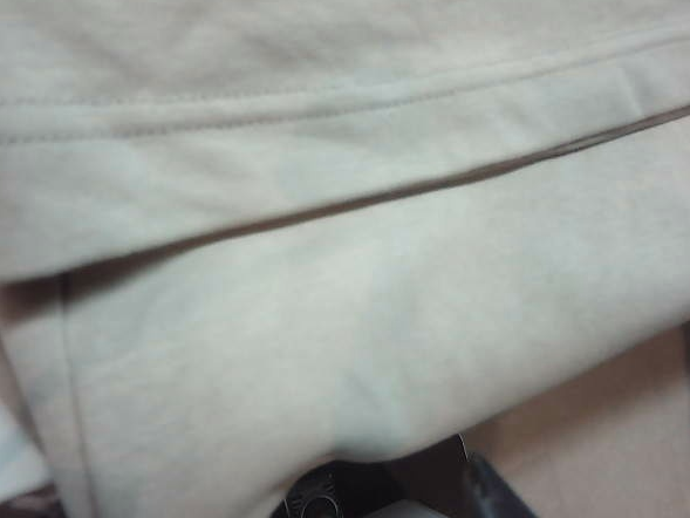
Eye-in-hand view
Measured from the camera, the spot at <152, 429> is 88 mm away.
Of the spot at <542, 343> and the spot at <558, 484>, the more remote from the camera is the spot at <558, 484>.
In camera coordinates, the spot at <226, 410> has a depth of 92 mm.
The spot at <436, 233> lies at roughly 129 mm from the camera.
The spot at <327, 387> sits 102 mm from the camera.
